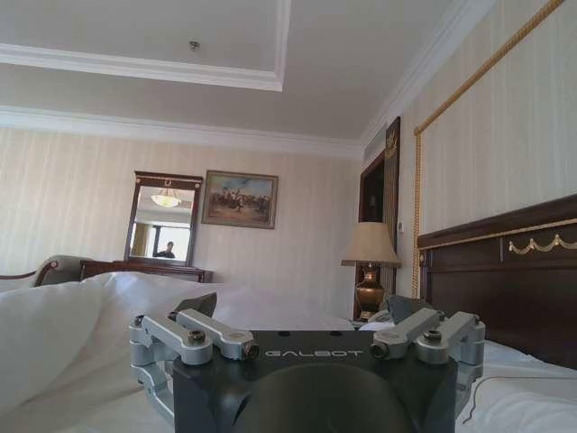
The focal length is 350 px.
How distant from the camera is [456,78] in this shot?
201.4 cm

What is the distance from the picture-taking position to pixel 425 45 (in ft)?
7.802

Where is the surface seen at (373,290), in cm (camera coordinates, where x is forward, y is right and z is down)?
(248.1, 62.8, 49.9)

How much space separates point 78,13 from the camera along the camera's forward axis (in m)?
2.506

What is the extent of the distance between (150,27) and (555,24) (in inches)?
97.55

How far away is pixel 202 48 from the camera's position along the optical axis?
9.127ft

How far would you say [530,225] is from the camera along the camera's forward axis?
125.9 centimetres

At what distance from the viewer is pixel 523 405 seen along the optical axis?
0.689m

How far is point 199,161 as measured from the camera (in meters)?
3.972

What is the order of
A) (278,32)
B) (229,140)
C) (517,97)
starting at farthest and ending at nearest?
(229,140)
(278,32)
(517,97)

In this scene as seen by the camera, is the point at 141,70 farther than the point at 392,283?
Yes

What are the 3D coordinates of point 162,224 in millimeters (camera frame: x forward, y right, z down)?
(3804, -1312, 54)

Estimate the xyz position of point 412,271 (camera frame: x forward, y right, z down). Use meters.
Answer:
(2.360, 0.858, 0.354)

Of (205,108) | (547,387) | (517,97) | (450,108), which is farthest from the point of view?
(205,108)

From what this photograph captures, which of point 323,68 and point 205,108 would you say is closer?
point 323,68

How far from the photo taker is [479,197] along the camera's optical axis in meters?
1.689

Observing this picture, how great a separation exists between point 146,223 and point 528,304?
3.475 meters

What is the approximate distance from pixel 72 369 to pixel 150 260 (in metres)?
3.407

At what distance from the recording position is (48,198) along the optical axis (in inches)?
150.25

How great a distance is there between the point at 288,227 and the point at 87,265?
2.005 meters

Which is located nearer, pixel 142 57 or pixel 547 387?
pixel 547 387

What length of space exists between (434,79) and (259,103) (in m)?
1.644

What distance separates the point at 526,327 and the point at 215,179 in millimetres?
3244
